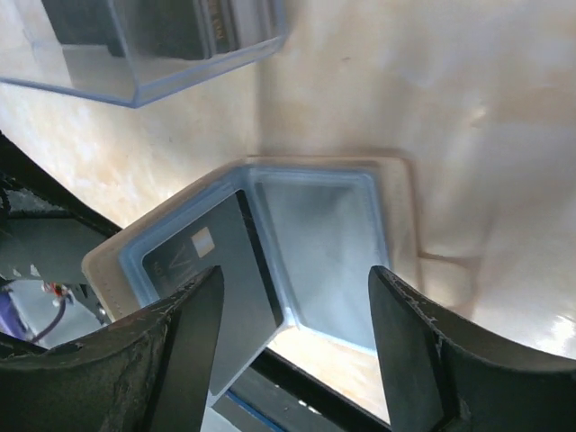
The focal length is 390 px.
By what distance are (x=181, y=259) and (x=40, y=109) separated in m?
0.21

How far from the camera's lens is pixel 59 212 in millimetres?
148

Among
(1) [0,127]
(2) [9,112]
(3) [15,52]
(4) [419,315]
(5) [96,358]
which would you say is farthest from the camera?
(1) [0,127]

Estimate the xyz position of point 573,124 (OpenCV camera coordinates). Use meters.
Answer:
(0.075, -0.024, 0.098)

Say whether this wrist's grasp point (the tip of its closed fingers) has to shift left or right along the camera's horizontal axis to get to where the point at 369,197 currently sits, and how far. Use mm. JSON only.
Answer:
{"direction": "right", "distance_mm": 28}

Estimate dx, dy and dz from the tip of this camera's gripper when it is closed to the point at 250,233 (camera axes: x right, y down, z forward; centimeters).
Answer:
(-2.0, -1.3, 3.5)

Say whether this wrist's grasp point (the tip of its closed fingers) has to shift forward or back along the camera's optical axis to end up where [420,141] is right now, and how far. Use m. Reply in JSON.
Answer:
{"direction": "back", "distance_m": 0.023}

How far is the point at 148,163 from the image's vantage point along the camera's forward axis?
0.23 metres

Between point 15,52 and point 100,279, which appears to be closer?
point 100,279

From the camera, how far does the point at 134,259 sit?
5.49 inches

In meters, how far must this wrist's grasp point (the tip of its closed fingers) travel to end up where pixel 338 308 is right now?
0.05

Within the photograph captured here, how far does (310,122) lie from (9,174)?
10.9cm

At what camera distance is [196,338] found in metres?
0.11

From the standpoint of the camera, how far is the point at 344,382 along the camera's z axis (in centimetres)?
22.9

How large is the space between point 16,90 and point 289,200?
250mm

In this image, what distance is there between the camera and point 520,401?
0.05 meters

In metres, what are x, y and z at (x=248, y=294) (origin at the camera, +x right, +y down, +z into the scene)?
(-0.019, 0.038, 0.189)

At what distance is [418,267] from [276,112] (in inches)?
3.29

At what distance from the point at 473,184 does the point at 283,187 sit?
7.8 centimetres

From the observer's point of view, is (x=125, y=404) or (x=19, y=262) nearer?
(x=125, y=404)

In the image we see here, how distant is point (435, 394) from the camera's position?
75 millimetres

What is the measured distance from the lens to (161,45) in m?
0.11

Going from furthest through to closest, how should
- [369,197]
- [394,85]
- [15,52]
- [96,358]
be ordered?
1. [15,52]
2. [369,197]
3. [394,85]
4. [96,358]

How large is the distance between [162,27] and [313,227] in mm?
96

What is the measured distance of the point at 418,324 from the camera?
8.8cm

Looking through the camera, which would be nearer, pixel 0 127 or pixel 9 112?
pixel 9 112

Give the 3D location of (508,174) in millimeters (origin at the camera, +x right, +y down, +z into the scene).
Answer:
(66, -13, 114)
